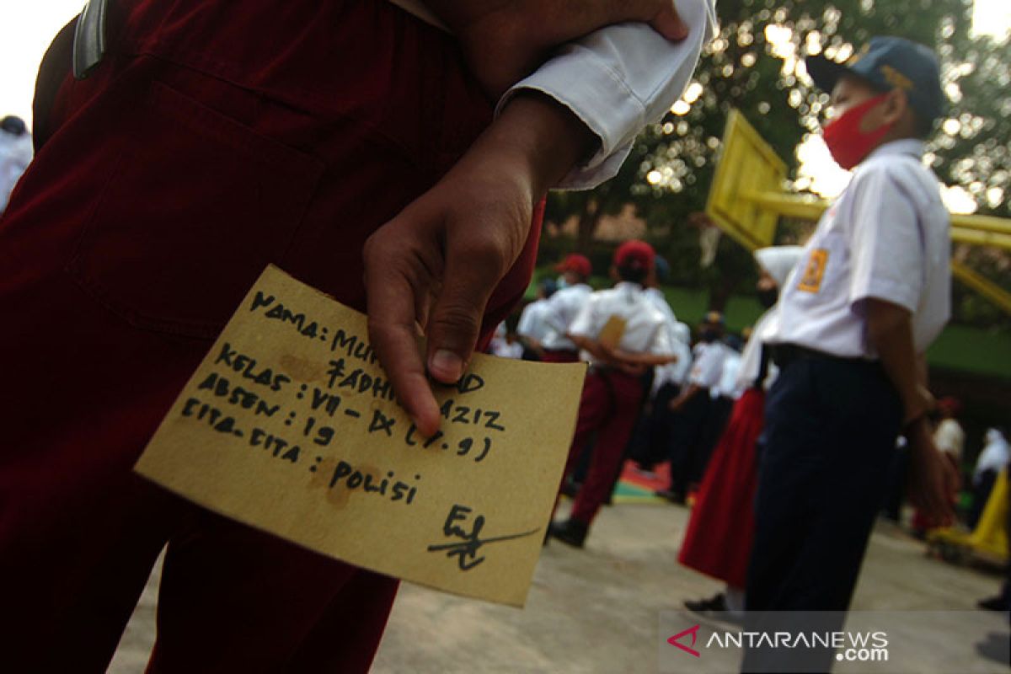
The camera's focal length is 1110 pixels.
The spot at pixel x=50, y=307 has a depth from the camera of 0.998 metres.
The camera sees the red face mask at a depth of 2.006 metres.
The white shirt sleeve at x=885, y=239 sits 1.765 metres from the camera.
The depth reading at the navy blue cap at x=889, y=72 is 1.962 metres.
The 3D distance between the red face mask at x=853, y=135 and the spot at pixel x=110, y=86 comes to 1.398 metres.
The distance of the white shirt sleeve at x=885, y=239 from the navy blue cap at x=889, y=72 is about 0.377 metres.
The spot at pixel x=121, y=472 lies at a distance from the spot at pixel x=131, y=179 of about 0.265 metres.
